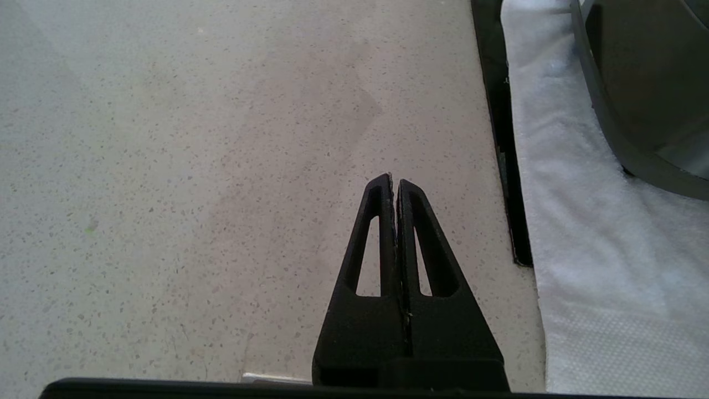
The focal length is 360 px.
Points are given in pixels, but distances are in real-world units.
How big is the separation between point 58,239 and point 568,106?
521 millimetres

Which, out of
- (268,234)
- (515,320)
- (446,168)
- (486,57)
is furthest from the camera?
(486,57)

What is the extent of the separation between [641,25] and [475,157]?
164 mm

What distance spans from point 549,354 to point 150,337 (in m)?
0.305

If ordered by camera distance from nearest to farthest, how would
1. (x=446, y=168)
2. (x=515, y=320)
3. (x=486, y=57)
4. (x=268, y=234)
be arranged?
1. (x=515, y=320)
2. (x=268, y=234)
3. (x=446, y=168)
4. (x=486, y=57)

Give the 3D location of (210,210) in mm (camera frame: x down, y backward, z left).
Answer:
(5, -329, 133)

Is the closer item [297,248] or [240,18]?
[297,248]

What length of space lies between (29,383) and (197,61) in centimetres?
35.2

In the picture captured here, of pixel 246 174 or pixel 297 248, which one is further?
pixel 246 174

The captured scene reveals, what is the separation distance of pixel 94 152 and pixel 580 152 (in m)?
0.492

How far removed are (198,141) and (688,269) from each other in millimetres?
465

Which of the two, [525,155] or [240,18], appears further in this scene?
[240,18]

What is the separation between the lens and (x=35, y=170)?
0.347 metres

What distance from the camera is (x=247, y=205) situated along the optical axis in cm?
33.3

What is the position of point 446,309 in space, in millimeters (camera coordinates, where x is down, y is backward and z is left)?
(24, -81, -21)

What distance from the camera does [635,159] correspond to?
0.310 metres

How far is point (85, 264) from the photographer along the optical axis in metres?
0.300

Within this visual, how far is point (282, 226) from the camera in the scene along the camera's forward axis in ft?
1.062

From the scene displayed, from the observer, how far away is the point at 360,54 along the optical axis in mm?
451

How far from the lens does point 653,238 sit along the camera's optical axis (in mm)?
314

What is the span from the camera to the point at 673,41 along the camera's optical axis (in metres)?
0.258

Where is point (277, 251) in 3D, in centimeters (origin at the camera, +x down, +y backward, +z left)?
(4.1, -31.1, 6.7)

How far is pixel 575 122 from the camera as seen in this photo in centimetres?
38.3
